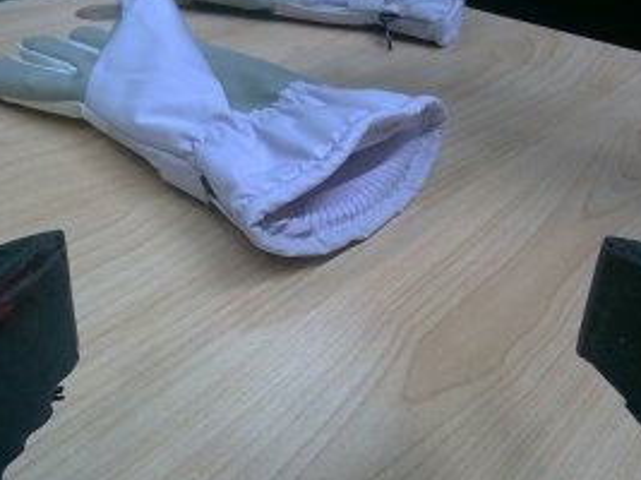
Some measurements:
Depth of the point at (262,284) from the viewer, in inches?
7.2 in
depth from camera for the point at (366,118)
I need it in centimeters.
18.9 cm
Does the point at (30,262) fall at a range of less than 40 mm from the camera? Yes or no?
no
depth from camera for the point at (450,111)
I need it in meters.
0.301 m
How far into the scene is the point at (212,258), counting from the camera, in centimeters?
19.1 cm
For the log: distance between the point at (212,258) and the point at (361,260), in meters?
0.055 m
